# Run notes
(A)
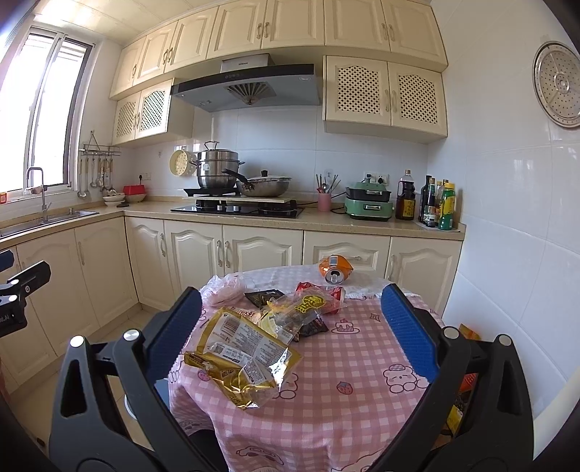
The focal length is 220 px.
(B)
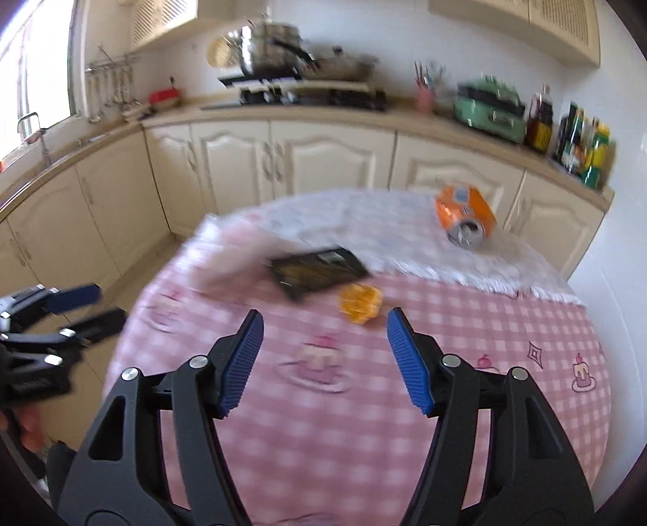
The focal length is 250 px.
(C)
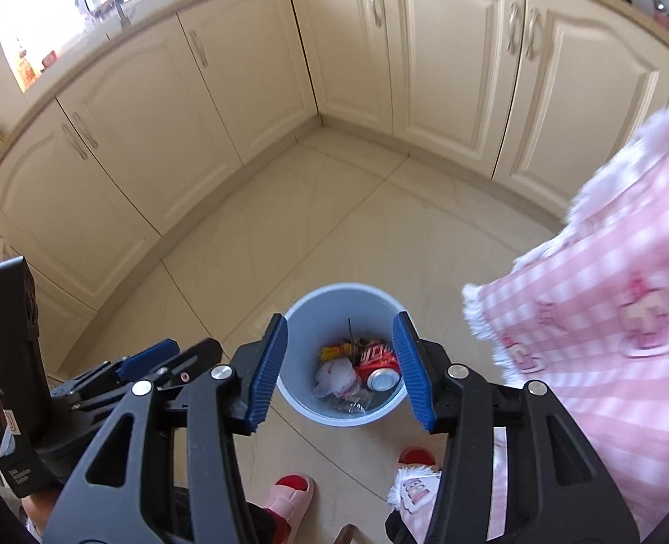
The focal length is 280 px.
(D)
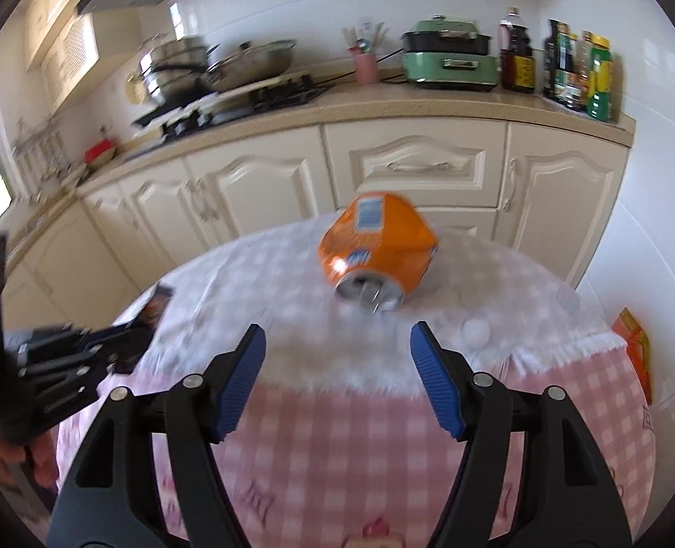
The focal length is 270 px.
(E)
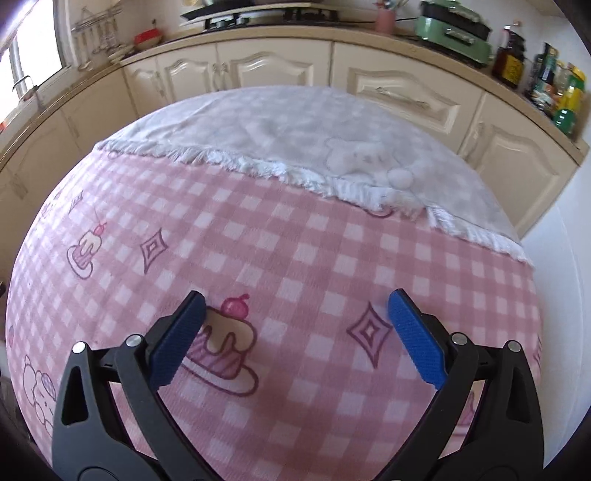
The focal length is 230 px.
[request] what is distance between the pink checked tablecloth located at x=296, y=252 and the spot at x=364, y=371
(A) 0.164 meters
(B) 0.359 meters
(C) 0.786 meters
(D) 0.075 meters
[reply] (D)
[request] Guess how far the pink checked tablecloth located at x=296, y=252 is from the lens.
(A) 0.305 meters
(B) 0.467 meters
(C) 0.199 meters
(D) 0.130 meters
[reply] (D)
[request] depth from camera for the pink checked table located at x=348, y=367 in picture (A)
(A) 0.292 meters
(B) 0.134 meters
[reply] (A)
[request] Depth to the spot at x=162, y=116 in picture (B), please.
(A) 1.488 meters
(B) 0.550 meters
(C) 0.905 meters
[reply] (C)
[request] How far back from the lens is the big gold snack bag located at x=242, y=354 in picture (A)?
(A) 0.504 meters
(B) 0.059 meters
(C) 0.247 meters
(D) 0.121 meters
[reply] (C)
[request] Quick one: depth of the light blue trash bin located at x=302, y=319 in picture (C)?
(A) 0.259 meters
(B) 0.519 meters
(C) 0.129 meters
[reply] (B)
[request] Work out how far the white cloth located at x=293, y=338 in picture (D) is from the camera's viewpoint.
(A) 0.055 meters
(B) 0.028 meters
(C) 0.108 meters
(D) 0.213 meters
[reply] (D)
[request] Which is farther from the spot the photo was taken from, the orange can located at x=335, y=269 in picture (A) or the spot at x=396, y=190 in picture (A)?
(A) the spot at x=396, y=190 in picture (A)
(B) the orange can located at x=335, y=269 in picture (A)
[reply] (A)
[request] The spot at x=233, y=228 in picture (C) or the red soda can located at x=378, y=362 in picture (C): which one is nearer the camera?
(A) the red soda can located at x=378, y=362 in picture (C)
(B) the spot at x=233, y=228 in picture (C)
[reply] (A)
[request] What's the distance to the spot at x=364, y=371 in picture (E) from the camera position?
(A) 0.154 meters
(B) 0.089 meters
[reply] (B)
